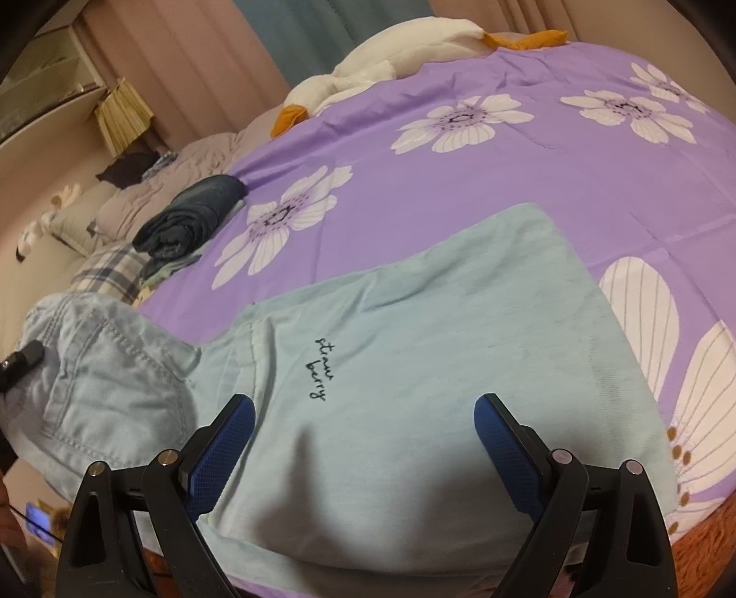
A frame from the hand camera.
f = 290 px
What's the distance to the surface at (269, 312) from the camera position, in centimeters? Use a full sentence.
Measured from the camera, the surface at (269, 312) is 20.7 cm away.
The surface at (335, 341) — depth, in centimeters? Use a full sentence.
From the lens, the surface at (335, 341) is about 16.7 cm away.
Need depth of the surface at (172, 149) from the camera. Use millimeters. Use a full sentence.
From the viewpoint of this photo, the surface at (172, 149) is 1246 mm away.
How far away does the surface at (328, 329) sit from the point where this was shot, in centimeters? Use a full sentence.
Along the camera's viewing axis, the surface at (328, 329) is 17.3 cm out.
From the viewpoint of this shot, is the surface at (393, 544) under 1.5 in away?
Nope.
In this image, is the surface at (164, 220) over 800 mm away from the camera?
Nope.
